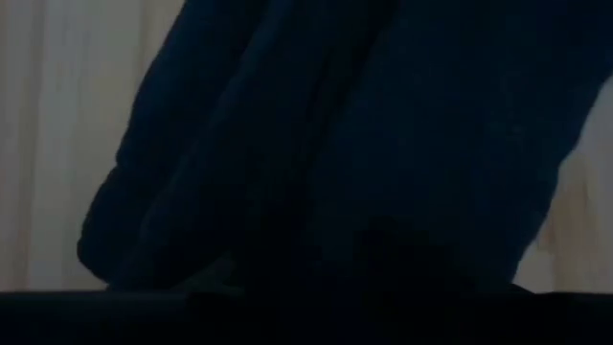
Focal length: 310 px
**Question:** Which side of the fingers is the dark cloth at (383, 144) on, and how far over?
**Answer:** 0.019 metres to the right

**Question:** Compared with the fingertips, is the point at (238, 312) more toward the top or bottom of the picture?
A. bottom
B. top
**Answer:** A.

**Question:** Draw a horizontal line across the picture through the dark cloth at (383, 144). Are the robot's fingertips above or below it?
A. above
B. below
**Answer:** B.

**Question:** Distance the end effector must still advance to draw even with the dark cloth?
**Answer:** 0.023 metres

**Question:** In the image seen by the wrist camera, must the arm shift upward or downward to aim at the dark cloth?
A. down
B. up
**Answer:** B.

